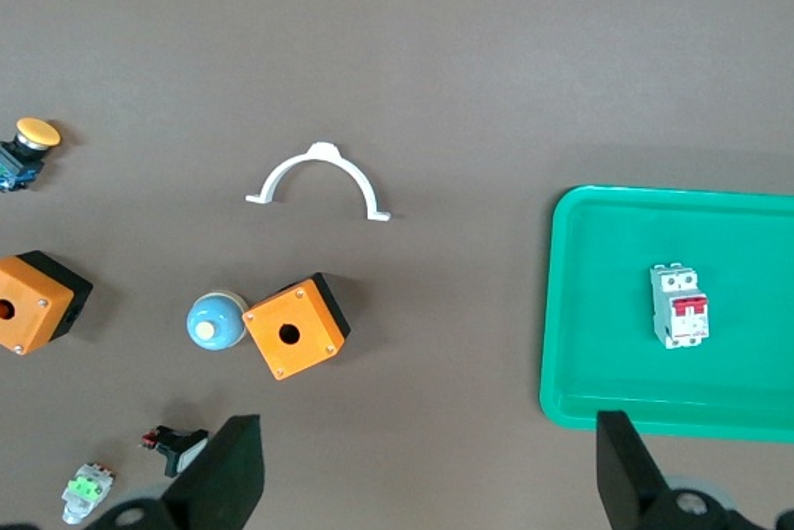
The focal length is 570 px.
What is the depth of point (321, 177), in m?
0.610
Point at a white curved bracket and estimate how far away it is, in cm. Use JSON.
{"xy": [321, 150], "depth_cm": 59.2}
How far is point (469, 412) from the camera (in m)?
0.646
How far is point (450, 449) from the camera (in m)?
0.654
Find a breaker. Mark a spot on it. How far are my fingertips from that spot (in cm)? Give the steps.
Where the fingertips would meet: pixel (429, 423), depth ≈ 16.4 cm
Breaker: pixel (680, 305), depth ≈ 54.5 cm
Ahead = object depth − fingertip depth = 54.5 − 16.4 = 38.1 cm
Right of the fingertips ≈ 21.6 cm
Down from the fingertips ≈ 2.6 cm
Total distance = √(ahead² + right² + down²) = √(38.1² + 21.6² + 2.6²) = 43.9 cm
